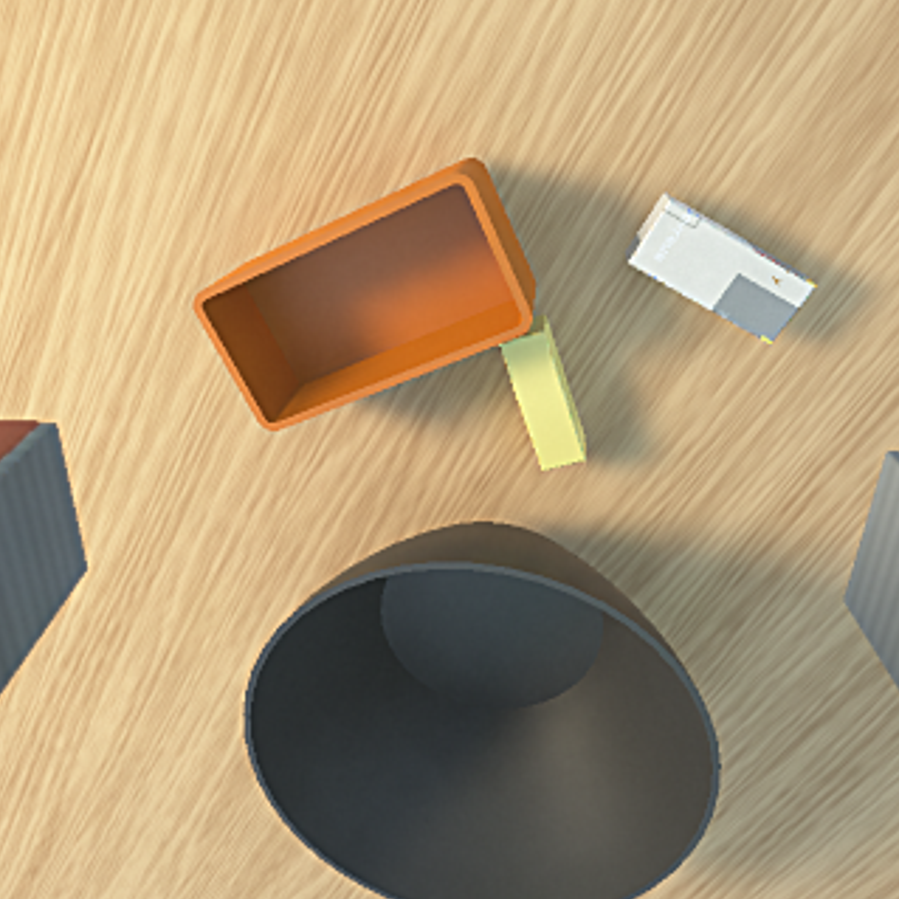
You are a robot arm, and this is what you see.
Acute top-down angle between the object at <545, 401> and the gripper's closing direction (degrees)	69
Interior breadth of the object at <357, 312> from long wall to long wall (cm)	6.1
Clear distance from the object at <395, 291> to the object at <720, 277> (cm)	4.0
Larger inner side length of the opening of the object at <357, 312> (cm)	12.1
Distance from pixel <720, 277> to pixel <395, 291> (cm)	14.0
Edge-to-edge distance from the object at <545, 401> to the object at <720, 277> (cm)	4.4
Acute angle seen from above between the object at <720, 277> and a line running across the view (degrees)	29
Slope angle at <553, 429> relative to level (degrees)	0
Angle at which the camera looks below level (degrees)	62
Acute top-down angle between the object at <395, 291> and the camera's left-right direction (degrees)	25
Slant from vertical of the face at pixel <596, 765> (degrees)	26
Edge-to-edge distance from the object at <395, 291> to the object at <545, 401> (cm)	0.7
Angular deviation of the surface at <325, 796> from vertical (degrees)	19
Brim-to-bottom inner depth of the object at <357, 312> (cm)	4.6
